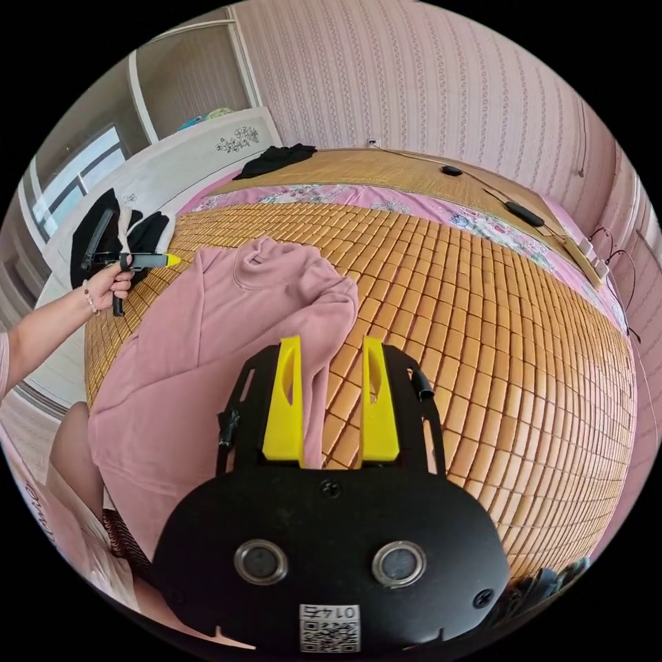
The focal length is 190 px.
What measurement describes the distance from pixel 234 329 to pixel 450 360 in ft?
0.95

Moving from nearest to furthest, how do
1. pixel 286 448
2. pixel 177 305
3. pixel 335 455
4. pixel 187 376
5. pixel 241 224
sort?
pixel 286 448 → pixel 335 455 → pixel 187 376 → pixel 177 305 → pixel 241 224

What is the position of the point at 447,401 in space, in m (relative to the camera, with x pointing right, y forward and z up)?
(0.122, 0.176, -0.067)

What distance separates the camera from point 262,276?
0.29 m

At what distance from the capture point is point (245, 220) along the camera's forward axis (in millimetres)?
477

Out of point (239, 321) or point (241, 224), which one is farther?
point (241, 224)

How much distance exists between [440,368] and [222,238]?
57.9 centimetres

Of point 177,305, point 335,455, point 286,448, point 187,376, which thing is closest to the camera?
point 286,448

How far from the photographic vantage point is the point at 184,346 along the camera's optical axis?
0.25m

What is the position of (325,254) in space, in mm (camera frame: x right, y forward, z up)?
(-11, 320, 146)

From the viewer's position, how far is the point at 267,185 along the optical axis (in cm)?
66.1

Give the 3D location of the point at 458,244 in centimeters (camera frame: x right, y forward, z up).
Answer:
(24.1, 29.6, 17.8)

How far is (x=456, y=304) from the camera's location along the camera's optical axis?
0.763 feet

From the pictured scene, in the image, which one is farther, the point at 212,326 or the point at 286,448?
the point at 212,326

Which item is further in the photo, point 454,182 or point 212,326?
point 454,182

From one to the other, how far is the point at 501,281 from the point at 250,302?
41.4cm

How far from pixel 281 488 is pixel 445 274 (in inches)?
12.66

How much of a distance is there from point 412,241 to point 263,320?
293 mm

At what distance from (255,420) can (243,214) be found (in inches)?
25.87

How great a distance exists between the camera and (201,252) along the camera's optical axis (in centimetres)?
33.1

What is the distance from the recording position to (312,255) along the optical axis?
0.28 metres

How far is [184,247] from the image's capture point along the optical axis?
47.1cm

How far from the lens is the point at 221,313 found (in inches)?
11.02
